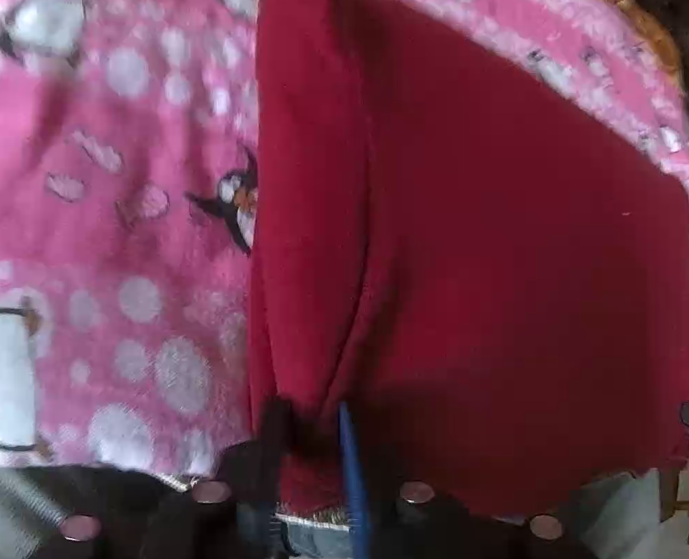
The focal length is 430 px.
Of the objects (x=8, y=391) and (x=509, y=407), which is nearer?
(x=8, y=391)

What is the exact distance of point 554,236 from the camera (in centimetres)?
20.0

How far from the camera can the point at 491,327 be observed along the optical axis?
0.17 metres

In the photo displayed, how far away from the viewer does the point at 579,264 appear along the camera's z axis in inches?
8.13

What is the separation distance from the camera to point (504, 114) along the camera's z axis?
20.6 centimetres

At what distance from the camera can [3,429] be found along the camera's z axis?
82 millimetres

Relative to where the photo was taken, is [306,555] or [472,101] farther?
[306,555]

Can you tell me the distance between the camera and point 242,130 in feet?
0.54

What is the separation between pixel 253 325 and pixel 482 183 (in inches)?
4.72

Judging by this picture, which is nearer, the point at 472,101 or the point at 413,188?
the point at 413,188

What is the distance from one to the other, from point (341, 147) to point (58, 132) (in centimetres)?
10.2

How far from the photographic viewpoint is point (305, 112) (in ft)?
0.49

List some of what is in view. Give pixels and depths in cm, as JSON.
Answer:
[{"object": "pink penguin blanket", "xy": [37, 191], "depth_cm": 10.7}, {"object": "dark red garment", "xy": [488, 246], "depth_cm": 17.5}]

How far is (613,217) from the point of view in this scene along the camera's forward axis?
0.23 metres

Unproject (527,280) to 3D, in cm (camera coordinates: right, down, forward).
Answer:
(8.4, 0.0, 18.3)

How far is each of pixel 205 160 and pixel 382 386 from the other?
0.10 m

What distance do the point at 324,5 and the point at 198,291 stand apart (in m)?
0.14

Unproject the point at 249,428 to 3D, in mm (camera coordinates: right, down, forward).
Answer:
(-29, 46, 124)
